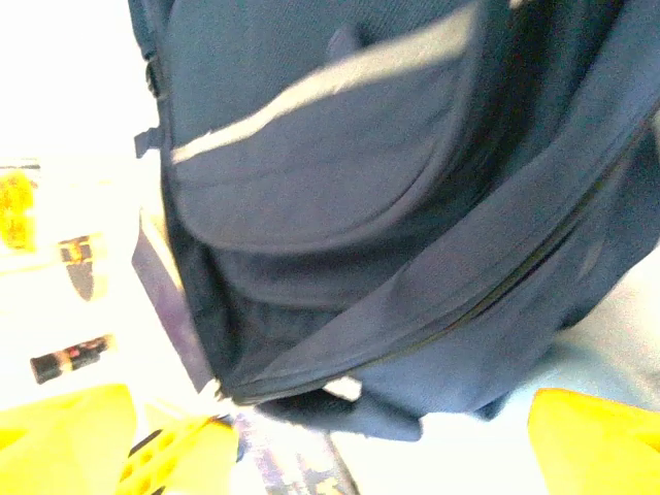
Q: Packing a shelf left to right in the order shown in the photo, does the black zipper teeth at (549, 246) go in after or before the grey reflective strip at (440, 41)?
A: After.
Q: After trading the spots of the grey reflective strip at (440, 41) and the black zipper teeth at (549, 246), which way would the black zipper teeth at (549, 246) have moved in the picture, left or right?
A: Left.
